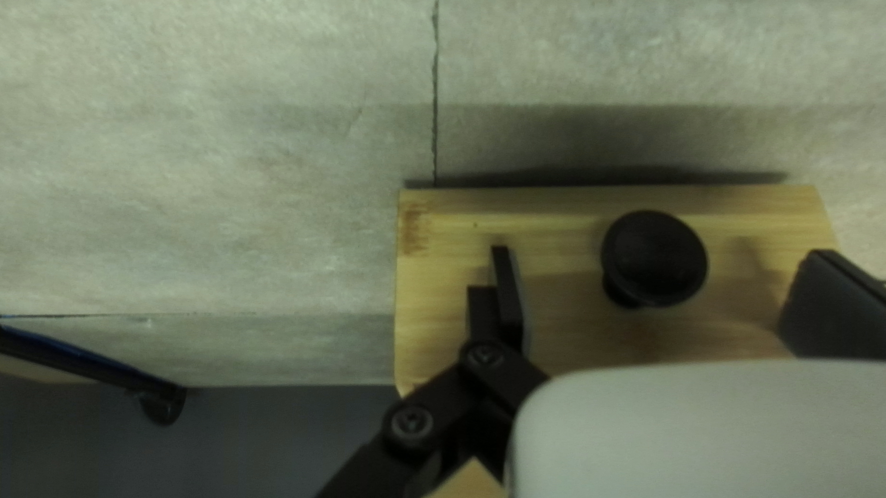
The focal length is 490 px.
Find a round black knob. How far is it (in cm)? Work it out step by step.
Pixel: (653, 256)
Edge pixels: (601, 260), (706, 256)
Apparent size = √((706 − 601)² + (260 − 256)²) = 105 px
True size ≈ 3.2 cm
Depth = focal length × true size / apparent size = 490 × 3.2 / 105 = 14.9 cm
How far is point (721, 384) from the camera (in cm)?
7.7
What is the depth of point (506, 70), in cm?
14.0
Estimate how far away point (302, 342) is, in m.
0.43
